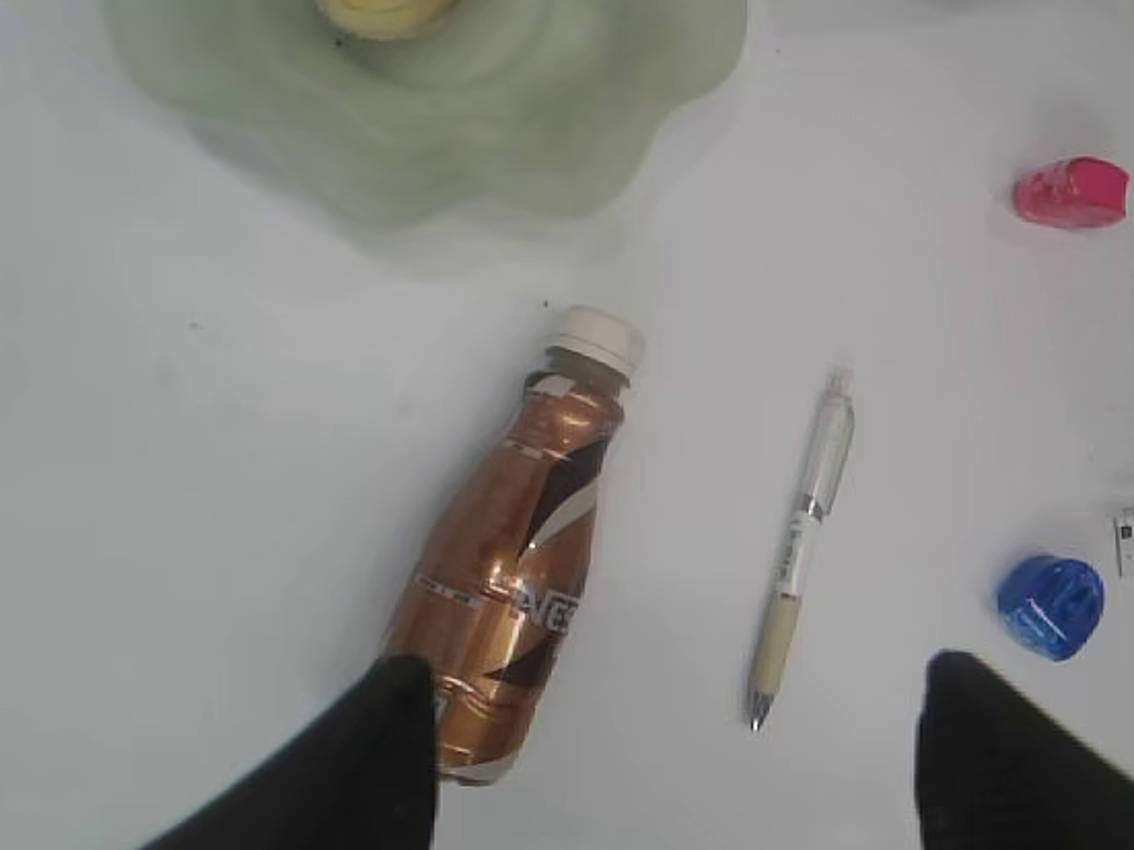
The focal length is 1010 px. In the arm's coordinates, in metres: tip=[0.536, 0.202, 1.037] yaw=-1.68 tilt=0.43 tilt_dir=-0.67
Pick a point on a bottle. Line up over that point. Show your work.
Bottle: at (490, 597)
Spot straight below the gripper: (512, 554)
Offset right in the picture: about -0.007 m
Offset up in the picture: about -0.014 m
Picture right, in the arm's axes = (cos(yaw), sin(yaw)) = (cos(-1.68), sin(-1.68)) = (-0.109, -0.994)
Picture up, in the arm's axes = (-sin(yaw), cos(yaw)) = (0.994, -0.109)
Move = offset right * picture right + offset up * picture up = -0.007 * (-0.109, -0.994) + (-0.014) * (0.994, -0.109) = (-0.013, 0.008) m
Goal = tip + move = (0.536, 0.202) + (-0.013, 0.008) = (0.523, 0.210) m
Length of the move = sqrt((-0.013)^2 + 0.008^2) = 0.015 m
Lined up before moving (within 0.02 m)? 0.015 < 0.02, so yes
